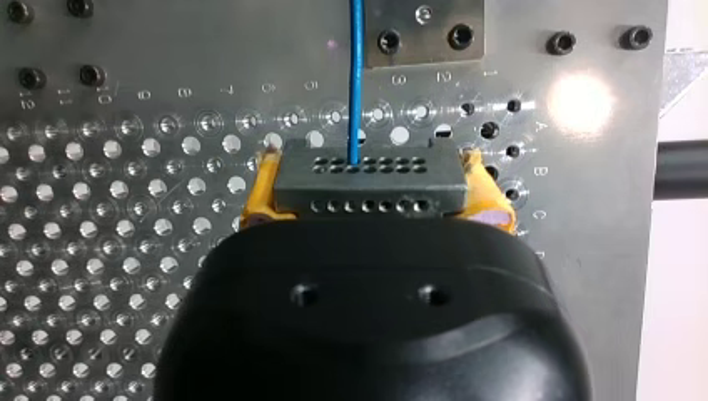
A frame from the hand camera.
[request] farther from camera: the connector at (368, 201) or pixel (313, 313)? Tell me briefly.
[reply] I'd go with the connector at (368, 201).
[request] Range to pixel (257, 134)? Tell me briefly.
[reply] About 23.7cm.
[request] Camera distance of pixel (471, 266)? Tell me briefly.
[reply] Maybe 7.3cm.
